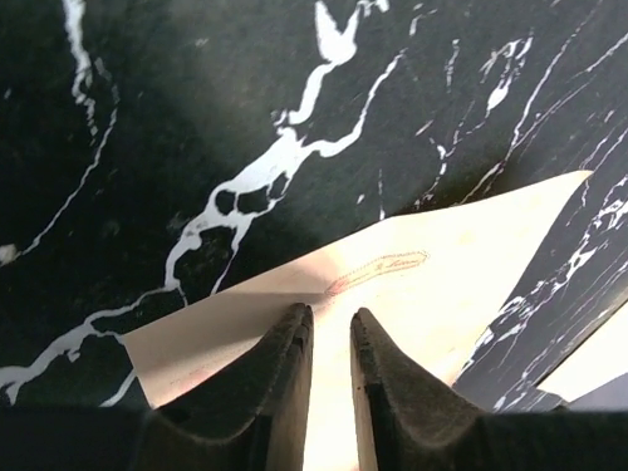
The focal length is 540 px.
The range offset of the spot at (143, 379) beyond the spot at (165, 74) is 4.7 cm.
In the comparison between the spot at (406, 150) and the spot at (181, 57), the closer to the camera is the spot at (181, 57).
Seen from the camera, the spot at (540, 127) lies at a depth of 15.7 cm.
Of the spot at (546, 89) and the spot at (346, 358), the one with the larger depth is the spot at (346, 358).
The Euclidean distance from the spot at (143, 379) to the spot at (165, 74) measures 7.7 cm.
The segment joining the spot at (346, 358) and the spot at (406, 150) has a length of 8.2 cm.
